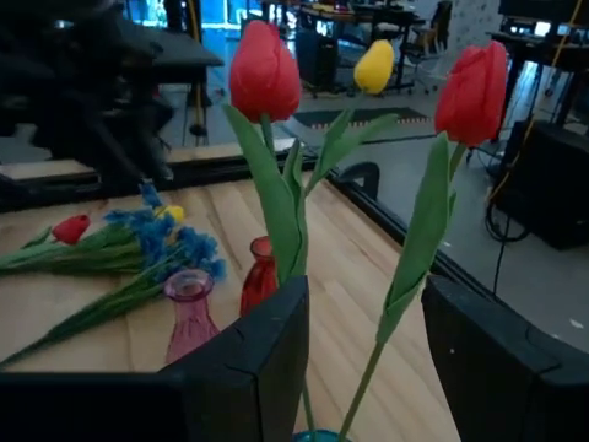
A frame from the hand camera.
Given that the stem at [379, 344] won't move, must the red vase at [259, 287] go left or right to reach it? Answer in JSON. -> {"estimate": "right"}
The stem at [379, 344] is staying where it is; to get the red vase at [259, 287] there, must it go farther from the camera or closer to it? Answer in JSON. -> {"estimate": "closer"}
